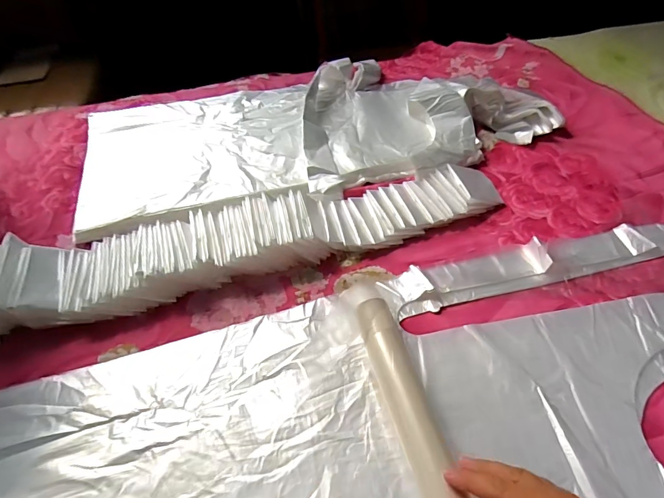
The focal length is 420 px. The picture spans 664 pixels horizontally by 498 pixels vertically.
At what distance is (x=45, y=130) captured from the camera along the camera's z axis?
2.512ft

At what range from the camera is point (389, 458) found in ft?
1.223

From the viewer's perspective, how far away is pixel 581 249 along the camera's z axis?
19.91 inches

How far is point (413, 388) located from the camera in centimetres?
38.4

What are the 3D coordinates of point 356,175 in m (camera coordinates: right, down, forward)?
(0.039, -0.110, 0.622)

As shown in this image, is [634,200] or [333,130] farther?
[333,130]

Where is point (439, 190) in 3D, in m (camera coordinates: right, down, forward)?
(0.154, -0.083, 0.576)

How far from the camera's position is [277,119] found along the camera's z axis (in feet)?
2.394

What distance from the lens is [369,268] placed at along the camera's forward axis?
0.523 m

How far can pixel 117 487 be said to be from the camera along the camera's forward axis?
0.381 meters

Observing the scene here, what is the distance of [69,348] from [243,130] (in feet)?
1.335

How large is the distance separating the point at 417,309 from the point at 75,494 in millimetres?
360

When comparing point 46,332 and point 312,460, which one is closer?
point 312,460

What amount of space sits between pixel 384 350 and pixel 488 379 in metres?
0.112

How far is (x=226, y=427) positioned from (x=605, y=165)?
638 mm

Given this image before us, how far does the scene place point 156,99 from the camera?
83.9 cm

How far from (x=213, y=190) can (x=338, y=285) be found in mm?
241

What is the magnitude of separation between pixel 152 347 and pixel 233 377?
10.3 cm

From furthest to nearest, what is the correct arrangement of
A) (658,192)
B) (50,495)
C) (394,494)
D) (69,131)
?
(69,131) → (658,192) → (50,495) → (394,494)

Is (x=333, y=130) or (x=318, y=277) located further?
(x=333, y=130)

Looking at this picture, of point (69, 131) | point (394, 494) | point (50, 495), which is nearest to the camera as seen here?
point (394, 494)

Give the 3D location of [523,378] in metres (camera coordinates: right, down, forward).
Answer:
(0.196, 0.133, 0.406)

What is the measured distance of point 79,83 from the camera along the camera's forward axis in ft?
4.296
